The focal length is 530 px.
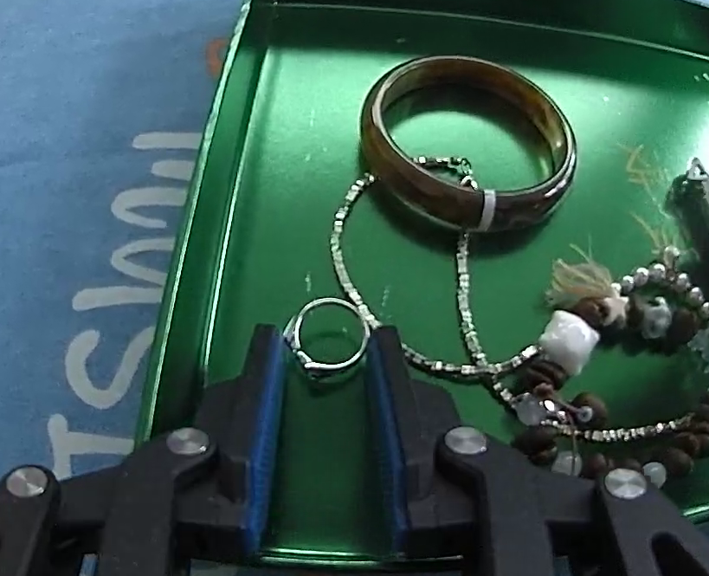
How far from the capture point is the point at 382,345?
115mm

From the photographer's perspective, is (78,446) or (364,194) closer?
(78,446)

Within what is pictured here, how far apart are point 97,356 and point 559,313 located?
12.0 cm

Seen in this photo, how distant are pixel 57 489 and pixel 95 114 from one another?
0.149 meters

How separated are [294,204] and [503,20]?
13.9 cm

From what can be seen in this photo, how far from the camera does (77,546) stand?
0.067 metres

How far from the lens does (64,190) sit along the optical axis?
154 millimetres

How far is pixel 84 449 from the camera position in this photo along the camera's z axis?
0.116 m

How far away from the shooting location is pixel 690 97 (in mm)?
204

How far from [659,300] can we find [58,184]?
19.3cm

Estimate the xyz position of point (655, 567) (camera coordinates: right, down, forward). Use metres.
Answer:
(0.039, 0.038, 0.054)

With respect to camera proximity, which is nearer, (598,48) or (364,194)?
(364,194)

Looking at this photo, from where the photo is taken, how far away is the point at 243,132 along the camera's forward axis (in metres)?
0.163

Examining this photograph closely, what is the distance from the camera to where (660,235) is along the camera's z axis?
16.2 cm

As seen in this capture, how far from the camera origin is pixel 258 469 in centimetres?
8.0

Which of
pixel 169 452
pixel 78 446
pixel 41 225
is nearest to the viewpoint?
pixel 169 452

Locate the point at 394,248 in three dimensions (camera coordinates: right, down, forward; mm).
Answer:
(11, -11, 152)

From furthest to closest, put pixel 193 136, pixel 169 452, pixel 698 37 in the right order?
pixel 698 37 → pixel 193 136 → pixel 169 452

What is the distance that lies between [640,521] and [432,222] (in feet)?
0.363

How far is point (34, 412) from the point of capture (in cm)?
11.9

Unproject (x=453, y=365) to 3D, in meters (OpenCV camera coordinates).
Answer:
(0.025, 0.020, 0.133)

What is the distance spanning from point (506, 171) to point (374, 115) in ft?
0.160

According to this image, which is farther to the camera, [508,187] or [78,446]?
[508,187]
